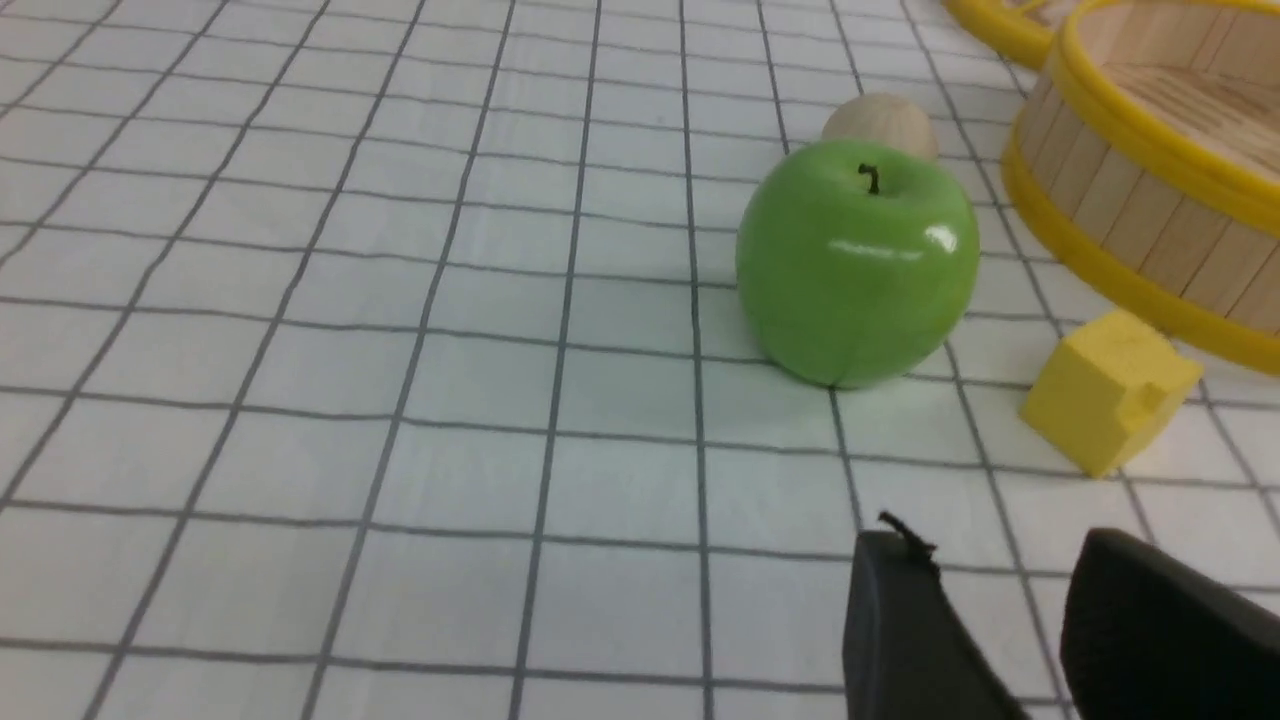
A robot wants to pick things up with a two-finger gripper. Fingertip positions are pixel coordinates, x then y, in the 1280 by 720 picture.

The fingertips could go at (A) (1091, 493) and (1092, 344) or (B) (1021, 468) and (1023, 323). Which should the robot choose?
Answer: A

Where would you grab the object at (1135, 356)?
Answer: [[1017, 342], [1183, 496]]

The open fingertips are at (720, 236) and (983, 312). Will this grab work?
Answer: Yes

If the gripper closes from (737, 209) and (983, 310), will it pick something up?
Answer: Yes

